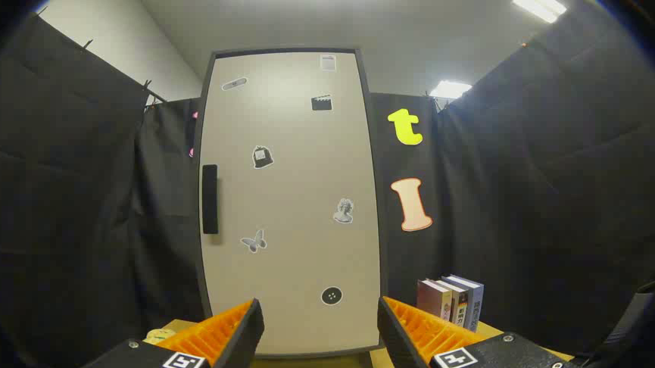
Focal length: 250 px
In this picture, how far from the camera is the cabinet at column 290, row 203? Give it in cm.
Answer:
Roughly 46.0 cm.
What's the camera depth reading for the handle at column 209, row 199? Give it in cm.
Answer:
Close to 43.0 cm.
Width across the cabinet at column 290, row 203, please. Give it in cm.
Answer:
About 34.1 cm, judging by the image.
